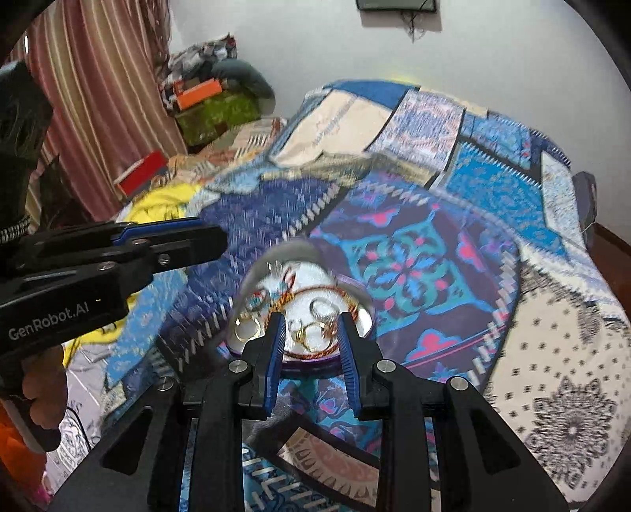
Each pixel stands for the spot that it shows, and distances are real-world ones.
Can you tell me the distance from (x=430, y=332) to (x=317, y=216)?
0.499ft

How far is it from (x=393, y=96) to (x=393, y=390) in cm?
68.4

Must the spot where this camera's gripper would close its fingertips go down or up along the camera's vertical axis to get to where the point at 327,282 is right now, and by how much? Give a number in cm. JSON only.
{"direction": "up", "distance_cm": 2.1}

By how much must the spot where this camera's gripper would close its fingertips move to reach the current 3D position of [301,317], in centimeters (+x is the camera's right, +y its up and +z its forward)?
(-0.5, -0.2, 3.2)

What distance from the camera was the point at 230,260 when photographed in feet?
0.755

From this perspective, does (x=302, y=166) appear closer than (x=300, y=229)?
No

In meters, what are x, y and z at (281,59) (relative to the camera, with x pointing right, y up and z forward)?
(-0.163, 1.277, 1.148)

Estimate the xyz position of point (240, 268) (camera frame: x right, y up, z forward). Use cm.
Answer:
(-6.3, -0.7, 22.3)

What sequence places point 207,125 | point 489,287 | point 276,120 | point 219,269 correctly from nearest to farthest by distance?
point 489,287
point 219,269
point 276,120
point 207,125

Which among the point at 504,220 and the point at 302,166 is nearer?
the point at 504,220

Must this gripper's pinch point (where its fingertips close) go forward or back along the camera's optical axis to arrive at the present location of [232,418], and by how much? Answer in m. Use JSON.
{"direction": "back", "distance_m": 0.076}

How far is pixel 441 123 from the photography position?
44.3 cm

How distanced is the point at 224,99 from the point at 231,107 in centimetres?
7.9

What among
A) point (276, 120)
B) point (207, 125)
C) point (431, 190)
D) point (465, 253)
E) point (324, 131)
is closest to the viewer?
point (465, 253)

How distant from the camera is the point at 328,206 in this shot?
25.1 centimetres

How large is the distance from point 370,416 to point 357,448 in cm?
9.4

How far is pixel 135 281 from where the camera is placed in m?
0.071

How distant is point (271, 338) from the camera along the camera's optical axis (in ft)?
0.314

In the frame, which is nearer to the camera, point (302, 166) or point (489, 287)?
point (489, 287)

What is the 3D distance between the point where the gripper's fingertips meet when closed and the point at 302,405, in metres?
0.064

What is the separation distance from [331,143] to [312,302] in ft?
1.360

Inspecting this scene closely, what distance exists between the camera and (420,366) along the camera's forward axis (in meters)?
0.152

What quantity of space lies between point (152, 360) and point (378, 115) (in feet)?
2.058

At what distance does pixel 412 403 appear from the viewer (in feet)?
0.189

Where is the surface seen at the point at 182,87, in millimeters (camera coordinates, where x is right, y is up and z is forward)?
(-806, 1114, 1115)

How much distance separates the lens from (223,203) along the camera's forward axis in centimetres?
34.2

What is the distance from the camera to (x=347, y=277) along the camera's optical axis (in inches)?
7.52
